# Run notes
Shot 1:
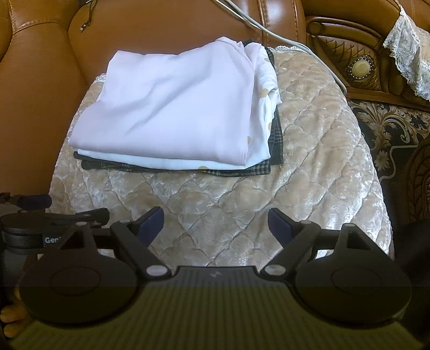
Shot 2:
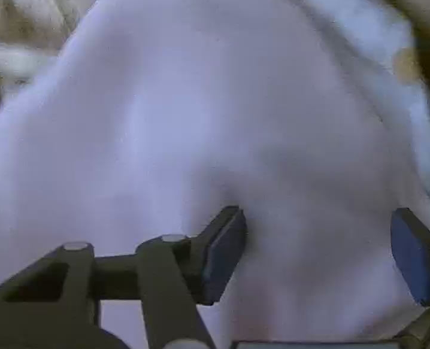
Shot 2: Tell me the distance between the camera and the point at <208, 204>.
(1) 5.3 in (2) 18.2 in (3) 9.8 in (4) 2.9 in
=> 1
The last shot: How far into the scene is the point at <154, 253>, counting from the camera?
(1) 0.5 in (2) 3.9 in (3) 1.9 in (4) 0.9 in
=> 2
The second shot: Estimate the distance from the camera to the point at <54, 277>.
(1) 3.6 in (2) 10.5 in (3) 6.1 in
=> 1
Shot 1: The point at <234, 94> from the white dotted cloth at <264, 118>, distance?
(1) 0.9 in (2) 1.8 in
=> 2
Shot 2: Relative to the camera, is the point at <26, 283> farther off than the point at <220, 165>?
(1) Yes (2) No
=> 2
